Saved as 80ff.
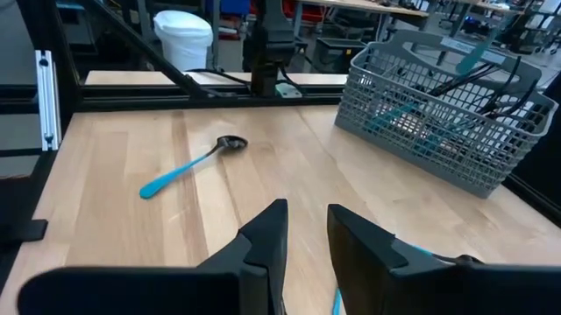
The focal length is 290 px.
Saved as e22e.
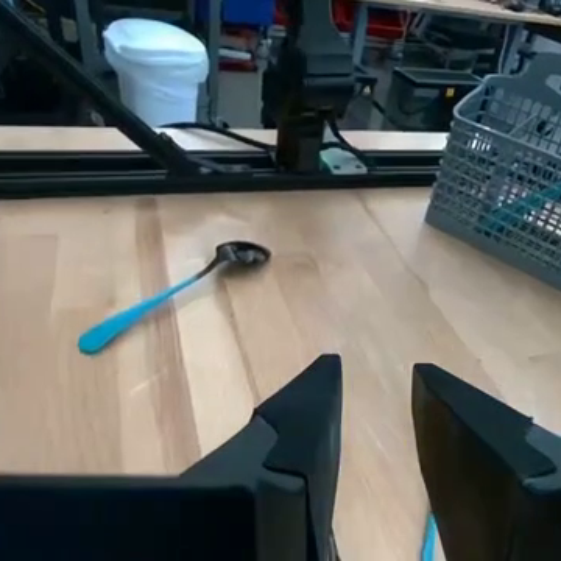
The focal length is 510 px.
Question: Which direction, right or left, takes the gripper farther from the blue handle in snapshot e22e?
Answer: right

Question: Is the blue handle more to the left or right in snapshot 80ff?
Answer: left

